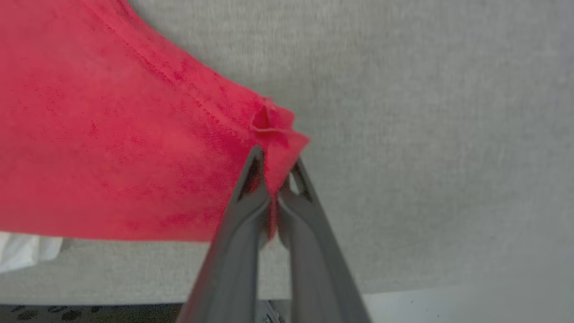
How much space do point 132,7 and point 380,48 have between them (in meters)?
0.117

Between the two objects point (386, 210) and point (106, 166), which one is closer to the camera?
point (106, 166)

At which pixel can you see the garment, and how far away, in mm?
(17, 98), 129 mm

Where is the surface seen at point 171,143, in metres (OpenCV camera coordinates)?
(-0.051, -0.008, 0.136)

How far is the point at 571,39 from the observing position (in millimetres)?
153

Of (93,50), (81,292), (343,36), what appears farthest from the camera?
(81,292)

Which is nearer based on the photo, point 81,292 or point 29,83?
point 29,83

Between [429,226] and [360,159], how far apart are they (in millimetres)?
52

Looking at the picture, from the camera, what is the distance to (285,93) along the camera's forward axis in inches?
5.76

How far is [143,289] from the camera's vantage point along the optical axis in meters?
0.172

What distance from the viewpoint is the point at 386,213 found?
6.51 inches

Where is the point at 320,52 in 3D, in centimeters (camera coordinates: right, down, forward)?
(1.6, -5.1, 14.7)

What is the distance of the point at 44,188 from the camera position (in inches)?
5.55

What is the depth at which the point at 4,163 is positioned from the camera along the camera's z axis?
0.450 ft

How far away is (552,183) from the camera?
0.558 feet

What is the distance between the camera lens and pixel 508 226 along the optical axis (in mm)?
175

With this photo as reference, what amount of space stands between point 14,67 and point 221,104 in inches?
3.69

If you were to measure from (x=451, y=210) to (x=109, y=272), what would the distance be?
0.183m
